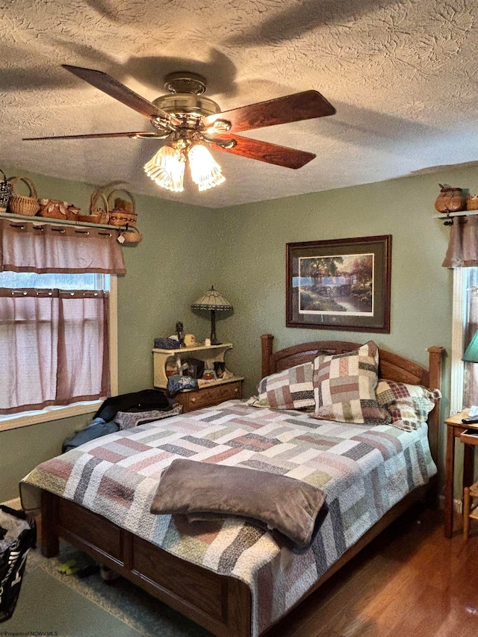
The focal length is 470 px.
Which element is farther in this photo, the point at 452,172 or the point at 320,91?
the point at 452,172

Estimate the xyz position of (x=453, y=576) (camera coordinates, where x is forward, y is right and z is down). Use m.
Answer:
(2.54, 1.16, 1.40)

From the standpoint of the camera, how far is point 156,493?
206 cm

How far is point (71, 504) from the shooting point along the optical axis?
258 cm

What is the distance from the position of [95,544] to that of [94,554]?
50 mm

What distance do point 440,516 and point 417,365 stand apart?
1.04 m

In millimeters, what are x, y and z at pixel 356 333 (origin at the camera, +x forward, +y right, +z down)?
(3787, 951, 121)

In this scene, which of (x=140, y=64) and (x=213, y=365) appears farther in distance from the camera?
(x=213, y=365)

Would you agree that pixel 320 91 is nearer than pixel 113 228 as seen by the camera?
Yes

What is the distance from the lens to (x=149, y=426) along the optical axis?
10.3 feet

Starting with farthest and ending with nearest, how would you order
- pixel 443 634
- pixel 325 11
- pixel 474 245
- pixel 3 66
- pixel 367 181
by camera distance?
pixel 367 181, pixel 474 245, pixel 443 634, pixel 3 66, pixel 325 11

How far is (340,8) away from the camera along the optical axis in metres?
1.41

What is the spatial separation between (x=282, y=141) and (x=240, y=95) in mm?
672

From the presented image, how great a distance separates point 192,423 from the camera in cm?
321

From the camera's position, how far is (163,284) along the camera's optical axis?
4250 millimetres

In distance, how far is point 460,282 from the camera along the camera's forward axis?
10.6 ft

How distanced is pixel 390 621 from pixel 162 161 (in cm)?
231

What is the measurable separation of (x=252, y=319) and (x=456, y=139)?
2389 millimetres

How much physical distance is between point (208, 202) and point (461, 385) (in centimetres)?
264

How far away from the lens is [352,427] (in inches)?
122

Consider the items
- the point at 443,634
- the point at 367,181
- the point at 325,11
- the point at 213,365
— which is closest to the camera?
the point at 325,11

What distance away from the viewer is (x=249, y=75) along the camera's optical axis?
184 cm

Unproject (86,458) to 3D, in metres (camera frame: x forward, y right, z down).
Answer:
(2.55, -0.83, 0.76)
